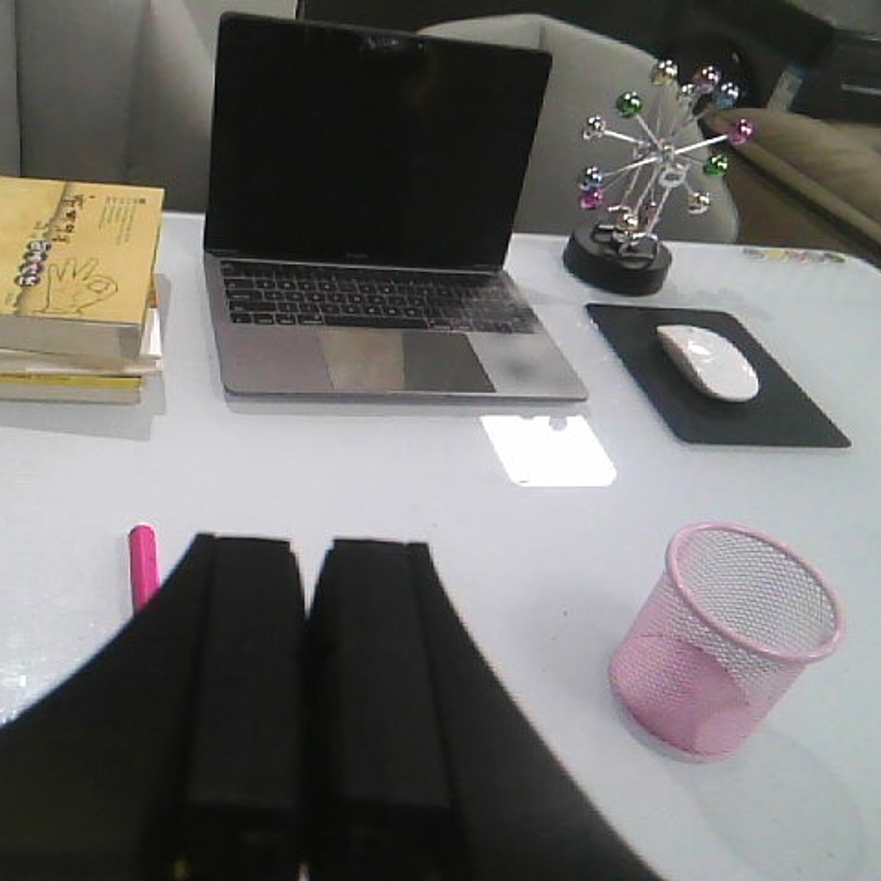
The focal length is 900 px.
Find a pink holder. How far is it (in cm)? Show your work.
Position in the image: (700, 674)
Endpoints: (658, 737), (784, 548)
Span in pixels = sqrt((784 - 658)^2 + (737 - 548)^2) = 227 px
Actual span ≈ 12.3 cm
Distance = focal length * actual span / span in pixels = 900 * 12.3 / 227 = 48.8 cm
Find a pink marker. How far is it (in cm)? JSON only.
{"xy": [145, 569], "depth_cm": 51.5}
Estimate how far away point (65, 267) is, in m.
0.656
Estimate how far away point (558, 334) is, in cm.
82.9
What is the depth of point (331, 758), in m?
0.076
